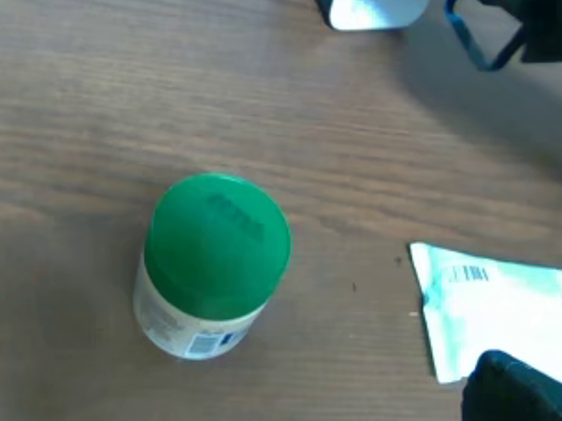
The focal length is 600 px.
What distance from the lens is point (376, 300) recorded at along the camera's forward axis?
14.92 inches

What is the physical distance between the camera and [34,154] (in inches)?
14.21

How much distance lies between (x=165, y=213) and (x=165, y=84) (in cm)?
18.2

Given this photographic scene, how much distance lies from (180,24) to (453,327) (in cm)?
28.9

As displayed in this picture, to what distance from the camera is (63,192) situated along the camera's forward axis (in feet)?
1.16

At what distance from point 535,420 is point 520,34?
12.19 inches

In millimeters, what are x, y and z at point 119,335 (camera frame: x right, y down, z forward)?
(-88, 67, 319)

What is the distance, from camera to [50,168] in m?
0.36

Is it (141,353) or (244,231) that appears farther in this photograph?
(141,353)

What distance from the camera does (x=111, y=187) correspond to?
365 mm

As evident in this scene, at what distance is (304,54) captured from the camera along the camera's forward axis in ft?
1.57

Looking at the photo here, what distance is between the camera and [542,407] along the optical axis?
0.278 feet

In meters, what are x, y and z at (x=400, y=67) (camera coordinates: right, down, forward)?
(0.094, -0.116, 0.501)

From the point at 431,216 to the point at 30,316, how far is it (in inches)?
10.47

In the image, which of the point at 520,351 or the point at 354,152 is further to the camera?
the point at 354,152

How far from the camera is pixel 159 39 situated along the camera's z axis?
444 millimetres

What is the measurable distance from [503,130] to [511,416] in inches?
17.02

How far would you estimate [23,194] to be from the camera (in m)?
0.34

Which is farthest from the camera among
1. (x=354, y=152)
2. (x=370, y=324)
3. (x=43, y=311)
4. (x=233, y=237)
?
(x=354, y=152)

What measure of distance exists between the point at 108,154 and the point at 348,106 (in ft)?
0.61

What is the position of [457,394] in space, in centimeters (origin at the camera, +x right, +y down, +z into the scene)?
(9.6, 10.2, 36.2)

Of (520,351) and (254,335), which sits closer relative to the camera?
(254,335)

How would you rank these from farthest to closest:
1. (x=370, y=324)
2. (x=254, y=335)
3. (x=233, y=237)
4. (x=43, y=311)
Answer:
(x=370, y=324), (x=254, y=335), (x=43, y=311), (x=233, y=237)
